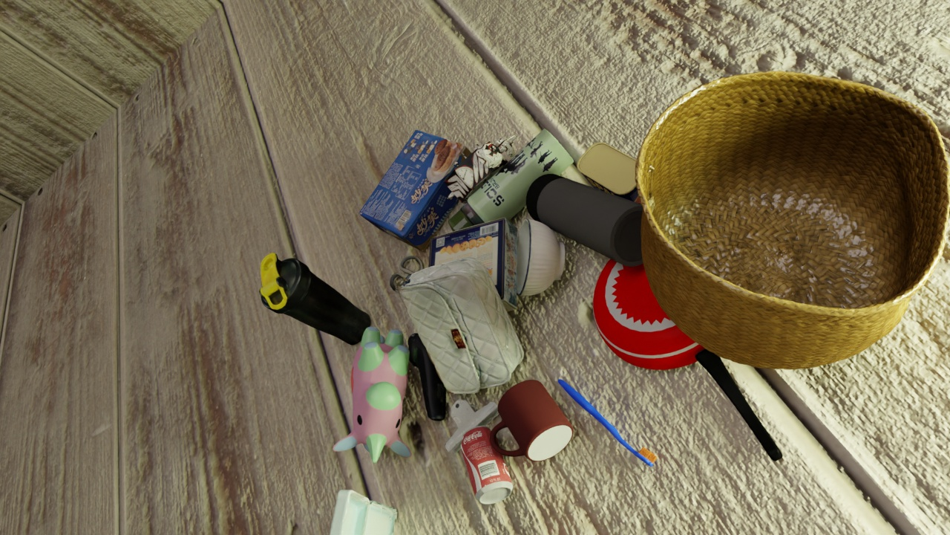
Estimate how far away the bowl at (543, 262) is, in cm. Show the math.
Edge pixels: (532, 218), (530, 295)
True span ≈ 11.7 cm
Span in the image = √((532 − 530)² + (295 − 218)²) = 77 px
Focal length ≈ 680 px
Depth = focal length × true span / span in the image = 680 × 11.7 / 77 = 103.3 cm
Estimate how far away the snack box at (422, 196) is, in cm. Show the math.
Edge pixels: (456, 142), (392, 235)
True span ≈ 21.6 cm
Span in the image = √((456 − 392)² + (235 − 142)²) = 113 px
Depth = focal length × true span / span in the image = 680 × 21.6 / 113 = 130.0 cm
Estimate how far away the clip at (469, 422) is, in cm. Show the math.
Edge pixels: (446, 448), (497, 404)
True span ≈ 10.0 cm
Span in the image = √((497 − 446)² + (448 − 404)²) = 67 px
Depth = focal length × true span / span in the image = 680 × 10.0 / 67 = 101.5 cm
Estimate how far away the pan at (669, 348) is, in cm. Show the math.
Edge pixels: (607, 262), (776, 460)
True span ≈ 33.1 cm
Span in the image = √((776 − 607)² + (460 − 262)²) = 260 px
Depth = focal length × true span / span in the image = 680 × 33.1 / 260 = 86.6 cm
